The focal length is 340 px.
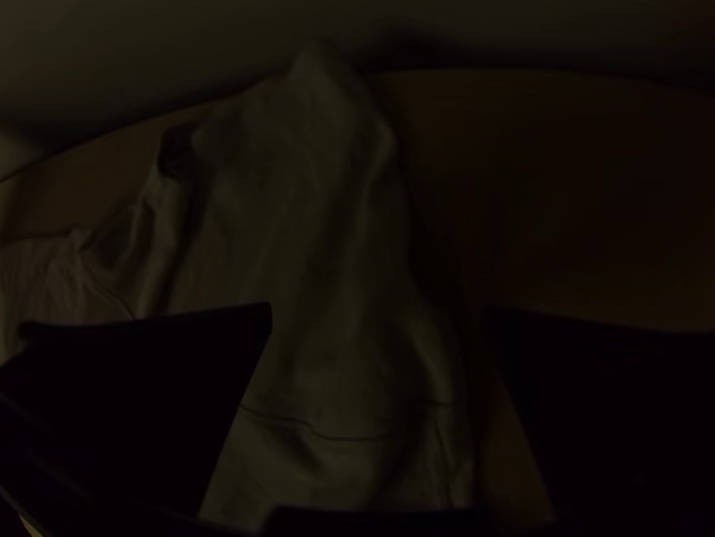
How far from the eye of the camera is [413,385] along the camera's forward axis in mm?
129

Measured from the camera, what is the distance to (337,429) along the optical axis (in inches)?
5.24

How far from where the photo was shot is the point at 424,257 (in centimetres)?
13.4

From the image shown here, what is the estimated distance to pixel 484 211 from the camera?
0.129m

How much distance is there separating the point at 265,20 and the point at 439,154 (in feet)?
0.378

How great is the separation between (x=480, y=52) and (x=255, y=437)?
230mm

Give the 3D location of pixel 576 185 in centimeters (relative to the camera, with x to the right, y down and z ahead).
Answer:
(9.3, -3.3, 12.0)

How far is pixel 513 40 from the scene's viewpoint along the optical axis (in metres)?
0.138

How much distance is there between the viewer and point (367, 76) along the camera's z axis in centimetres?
14.8

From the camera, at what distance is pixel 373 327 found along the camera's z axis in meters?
0.135

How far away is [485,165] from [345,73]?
83mm

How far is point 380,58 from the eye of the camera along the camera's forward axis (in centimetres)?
16.6

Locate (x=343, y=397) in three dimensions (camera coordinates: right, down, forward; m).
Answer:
(-0.006, 0.054, 0.135)

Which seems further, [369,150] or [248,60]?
[248,60]

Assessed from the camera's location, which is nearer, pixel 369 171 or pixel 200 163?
pixel 369 171

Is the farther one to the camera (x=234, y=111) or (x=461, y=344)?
(x=234, y=111)

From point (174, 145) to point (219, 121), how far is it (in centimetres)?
3.5

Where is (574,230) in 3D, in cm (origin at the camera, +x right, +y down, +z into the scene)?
(8.9, -1.3, 11.9)

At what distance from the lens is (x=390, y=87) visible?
14.5cm

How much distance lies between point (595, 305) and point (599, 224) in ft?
0.113

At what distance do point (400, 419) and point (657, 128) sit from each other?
0.184 metres
